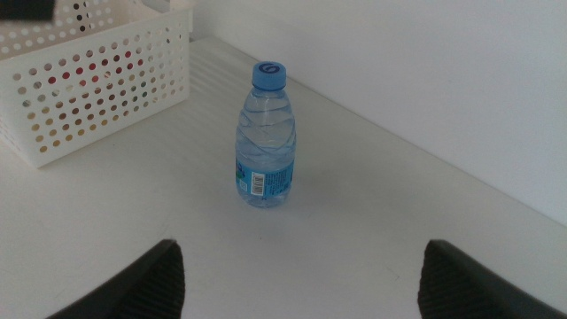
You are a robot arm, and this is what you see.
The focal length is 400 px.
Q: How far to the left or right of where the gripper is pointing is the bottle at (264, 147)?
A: left: 2.7 cm
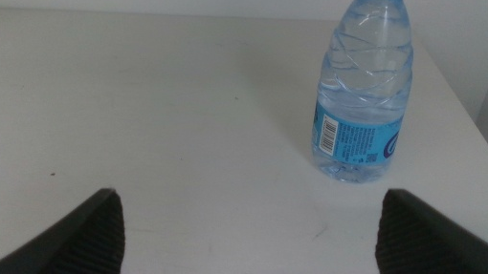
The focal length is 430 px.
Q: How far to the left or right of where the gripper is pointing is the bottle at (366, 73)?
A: right: 8.4 cm
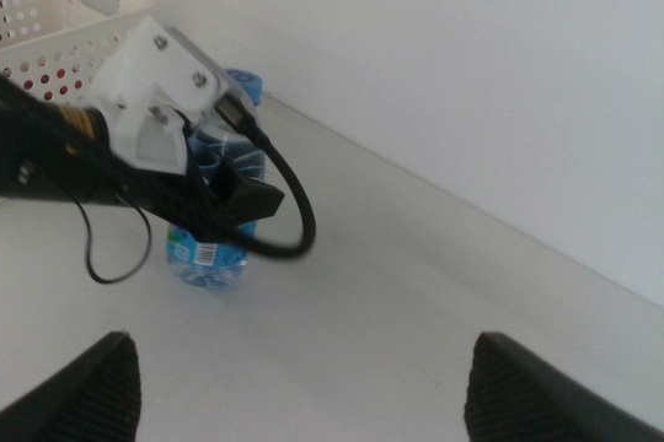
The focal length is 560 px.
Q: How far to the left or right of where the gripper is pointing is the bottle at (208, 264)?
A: left: 6.0 cm
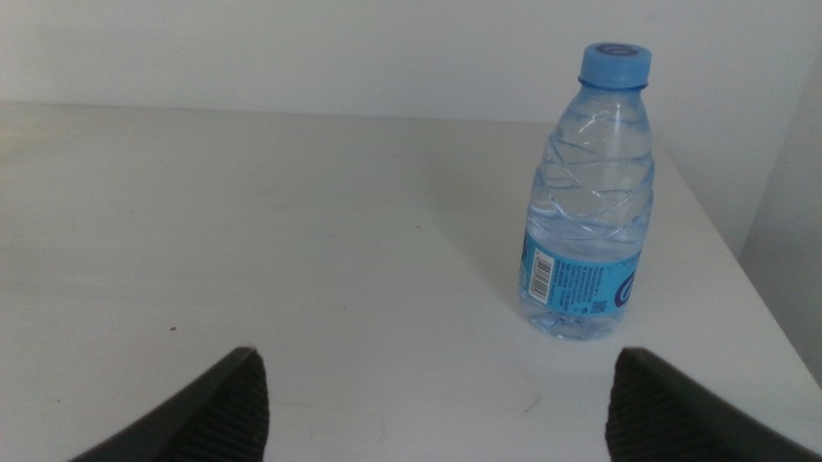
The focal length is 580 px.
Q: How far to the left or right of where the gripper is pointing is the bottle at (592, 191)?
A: right: 8.5 cm
